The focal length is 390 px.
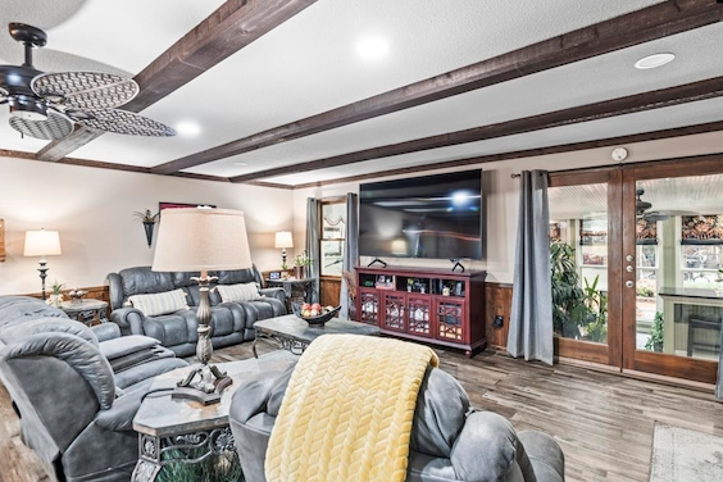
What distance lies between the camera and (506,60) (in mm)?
2134

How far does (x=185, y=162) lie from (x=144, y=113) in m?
1.79

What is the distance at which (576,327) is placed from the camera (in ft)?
13.5

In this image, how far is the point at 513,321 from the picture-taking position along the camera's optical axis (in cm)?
431

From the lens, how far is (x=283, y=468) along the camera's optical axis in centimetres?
92

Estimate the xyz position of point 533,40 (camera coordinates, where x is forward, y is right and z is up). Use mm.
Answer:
(1998, 890, 1034)

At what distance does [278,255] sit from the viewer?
6961 mm

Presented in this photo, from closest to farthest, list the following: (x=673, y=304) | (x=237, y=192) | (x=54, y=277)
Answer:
1. (x=673, y=304)
2. (x=54, y=277)
3. (x=237, y=192)

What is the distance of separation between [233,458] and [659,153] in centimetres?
424

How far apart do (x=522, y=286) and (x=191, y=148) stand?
3938 mm

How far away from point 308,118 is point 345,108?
0.45 m

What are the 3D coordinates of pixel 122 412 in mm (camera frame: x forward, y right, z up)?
(1949, -1190, -853)

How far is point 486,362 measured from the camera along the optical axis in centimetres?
423

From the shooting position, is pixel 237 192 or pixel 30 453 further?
pixel 237 192

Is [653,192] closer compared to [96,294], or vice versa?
[653,192]

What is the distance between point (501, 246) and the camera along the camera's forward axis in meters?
4.60

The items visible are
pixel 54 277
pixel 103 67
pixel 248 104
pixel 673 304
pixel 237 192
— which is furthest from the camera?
pixel 237 192

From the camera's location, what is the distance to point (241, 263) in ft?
6.39

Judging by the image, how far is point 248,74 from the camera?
240cm

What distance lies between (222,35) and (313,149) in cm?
266

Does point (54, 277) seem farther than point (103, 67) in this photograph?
Yes

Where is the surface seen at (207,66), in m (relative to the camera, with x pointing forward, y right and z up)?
(2.02, -0.79, 0.90)

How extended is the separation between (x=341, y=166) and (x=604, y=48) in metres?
3.51
